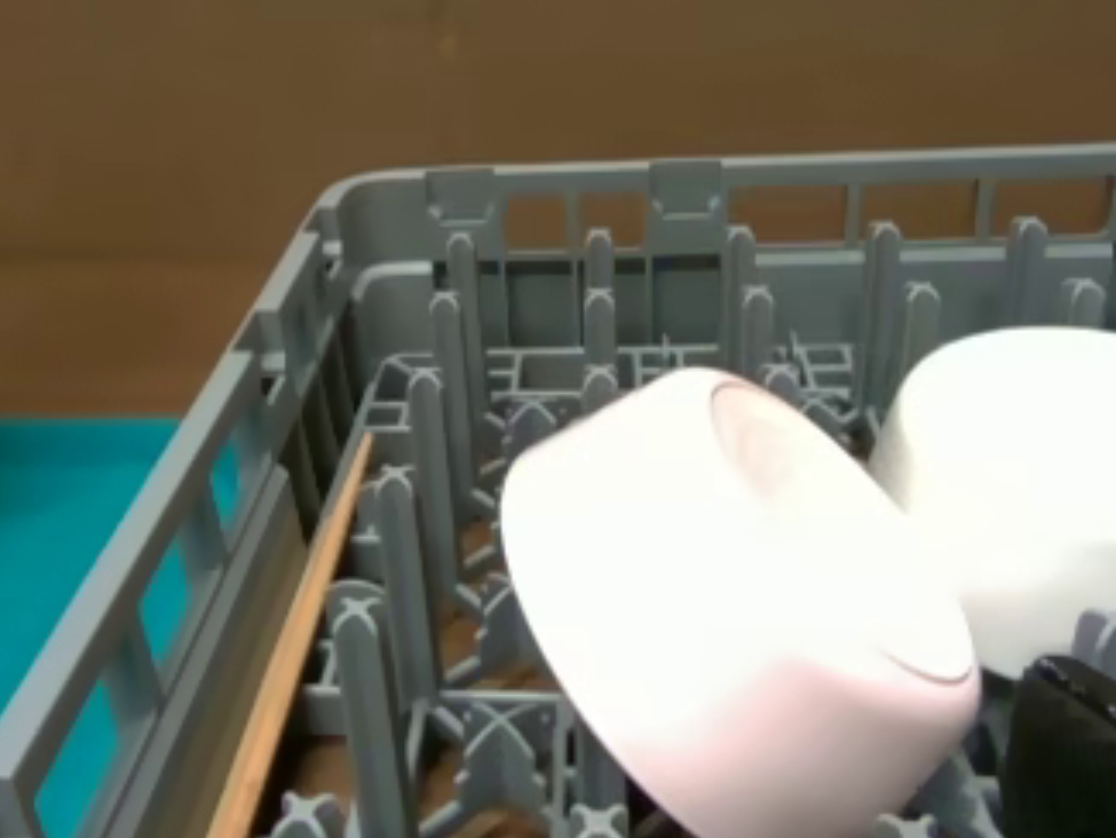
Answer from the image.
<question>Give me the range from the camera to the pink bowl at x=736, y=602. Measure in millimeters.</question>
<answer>I'd estimate 210 millimeters.</answer>
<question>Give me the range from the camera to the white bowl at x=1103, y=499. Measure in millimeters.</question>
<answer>I'd estimate 251 millimeters.</answer>
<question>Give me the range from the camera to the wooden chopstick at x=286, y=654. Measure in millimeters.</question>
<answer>I'd estimate 324 millimeters.</answer>
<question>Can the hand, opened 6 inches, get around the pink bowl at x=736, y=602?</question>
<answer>yes</answer>
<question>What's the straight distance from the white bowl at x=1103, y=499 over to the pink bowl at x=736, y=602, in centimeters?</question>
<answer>I get 10.3 centimeters.</answer>
